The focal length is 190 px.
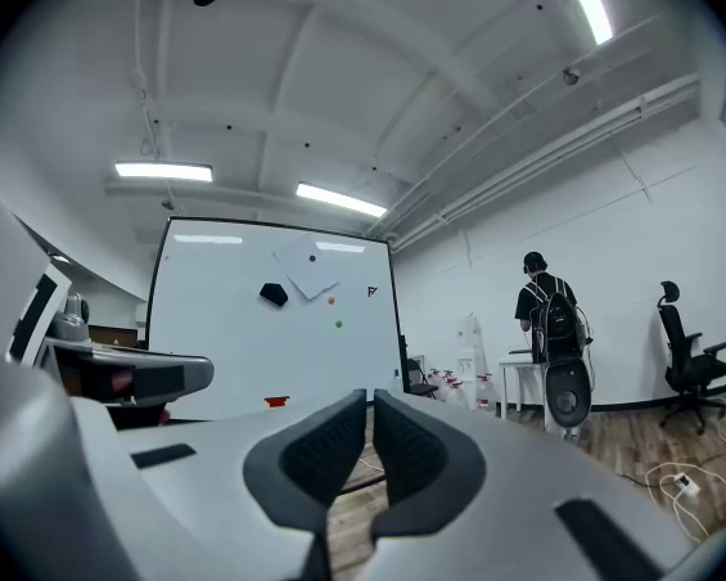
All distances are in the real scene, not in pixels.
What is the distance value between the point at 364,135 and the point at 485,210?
2133 mm

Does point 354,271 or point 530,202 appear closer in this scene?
point 354,271

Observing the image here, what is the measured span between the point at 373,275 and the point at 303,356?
57.3 centimetres

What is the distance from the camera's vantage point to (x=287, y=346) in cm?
80.6

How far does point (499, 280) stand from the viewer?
241.2 centimetres

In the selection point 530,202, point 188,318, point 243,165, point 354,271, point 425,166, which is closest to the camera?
point 188,318

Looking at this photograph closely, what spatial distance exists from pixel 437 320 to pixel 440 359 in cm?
68.5

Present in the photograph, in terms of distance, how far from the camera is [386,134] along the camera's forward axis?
2330 millimetres

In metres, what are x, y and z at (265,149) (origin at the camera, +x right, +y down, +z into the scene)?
(-1.401, -2.017, 2.273)

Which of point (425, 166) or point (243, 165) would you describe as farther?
point (425, 166)

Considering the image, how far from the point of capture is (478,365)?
7.821 feet

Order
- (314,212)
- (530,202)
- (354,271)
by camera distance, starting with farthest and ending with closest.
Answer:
(314,212), (530,202), (354,271)

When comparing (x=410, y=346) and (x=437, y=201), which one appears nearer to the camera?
(x=437, y=201)

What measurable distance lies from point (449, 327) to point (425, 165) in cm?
278.0

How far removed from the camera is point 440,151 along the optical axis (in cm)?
258.4

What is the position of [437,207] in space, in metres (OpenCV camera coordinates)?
(1.316, -1.481, 3.172)

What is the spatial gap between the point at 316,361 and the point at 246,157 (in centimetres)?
320.2

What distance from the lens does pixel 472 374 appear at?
2.337 metres

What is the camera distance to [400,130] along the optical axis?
89.69 inches

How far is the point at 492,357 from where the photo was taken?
2362 mm

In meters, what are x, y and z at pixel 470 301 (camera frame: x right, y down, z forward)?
(1.683, 0.165, 2.785)

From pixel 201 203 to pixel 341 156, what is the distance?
2.619 metres

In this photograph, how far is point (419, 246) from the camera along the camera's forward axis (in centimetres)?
384.6
